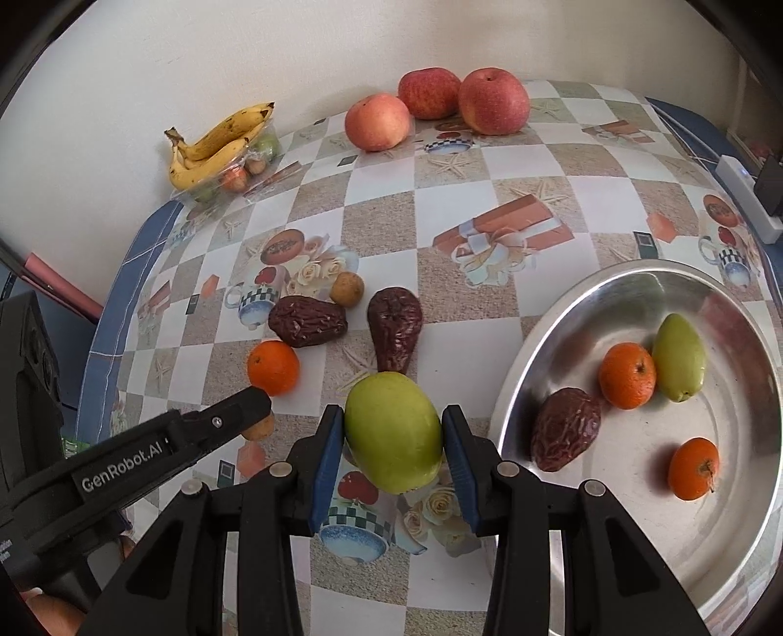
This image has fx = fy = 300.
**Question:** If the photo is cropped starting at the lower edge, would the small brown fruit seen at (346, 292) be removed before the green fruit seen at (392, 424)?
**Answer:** no

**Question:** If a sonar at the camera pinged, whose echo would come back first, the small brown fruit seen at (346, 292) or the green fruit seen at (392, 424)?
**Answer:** the green fruit

